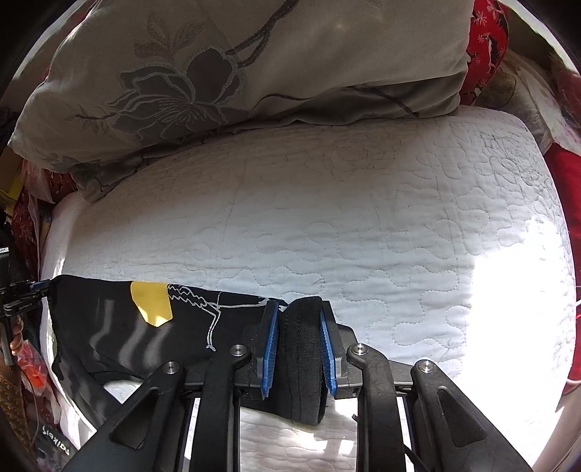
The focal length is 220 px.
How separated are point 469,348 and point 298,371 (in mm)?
117

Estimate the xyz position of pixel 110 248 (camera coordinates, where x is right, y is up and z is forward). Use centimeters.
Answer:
(-24.6, 0.0, 22.0)

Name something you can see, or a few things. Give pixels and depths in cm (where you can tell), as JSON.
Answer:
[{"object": "pants", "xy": [120, 327], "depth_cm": 16.7}, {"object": "quilt", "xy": [508, 291]}]

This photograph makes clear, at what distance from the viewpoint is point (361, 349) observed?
0.243ft

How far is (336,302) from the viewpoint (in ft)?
0.46

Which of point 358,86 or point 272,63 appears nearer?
point 272,63

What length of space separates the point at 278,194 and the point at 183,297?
11.2cm

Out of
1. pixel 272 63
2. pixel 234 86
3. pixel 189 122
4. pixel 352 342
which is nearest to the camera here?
pixel 352 342

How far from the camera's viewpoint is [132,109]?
140 millimetres

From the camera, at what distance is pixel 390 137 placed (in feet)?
0.55

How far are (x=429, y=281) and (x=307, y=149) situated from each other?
14.6 cm

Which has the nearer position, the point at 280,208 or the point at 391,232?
the point at 391,232

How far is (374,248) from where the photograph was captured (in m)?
0.14

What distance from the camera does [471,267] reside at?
0.399 ft

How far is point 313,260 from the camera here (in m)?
0.15

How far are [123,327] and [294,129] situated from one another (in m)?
0.27

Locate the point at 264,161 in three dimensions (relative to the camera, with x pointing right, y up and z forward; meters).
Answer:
(-0.029, 0.080, 0.192)

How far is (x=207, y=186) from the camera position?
0.20m
